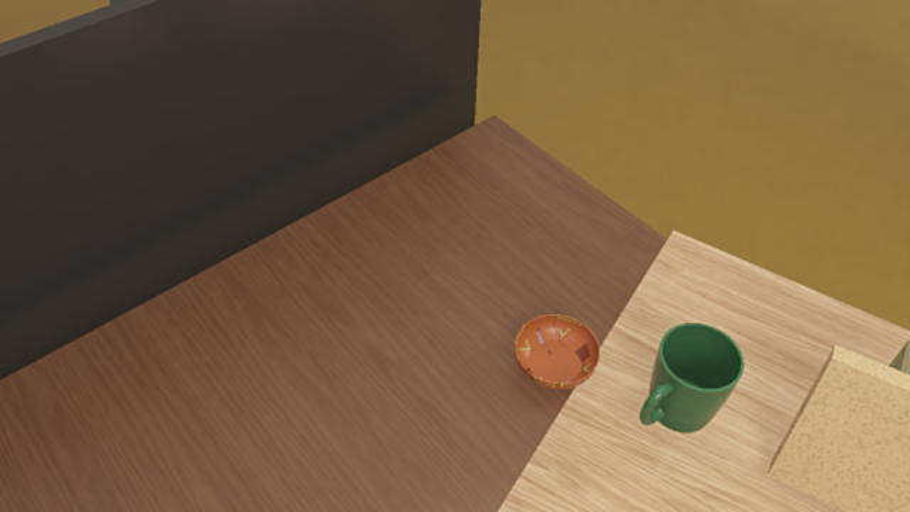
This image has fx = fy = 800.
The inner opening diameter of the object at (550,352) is 8.4 cm.
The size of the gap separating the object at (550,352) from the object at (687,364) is 5.3 cm.
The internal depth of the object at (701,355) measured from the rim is 8.2 cm.
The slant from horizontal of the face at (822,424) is 71°.
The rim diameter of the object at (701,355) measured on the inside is 7.2 cm.
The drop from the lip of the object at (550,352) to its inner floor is 2.3 cm.
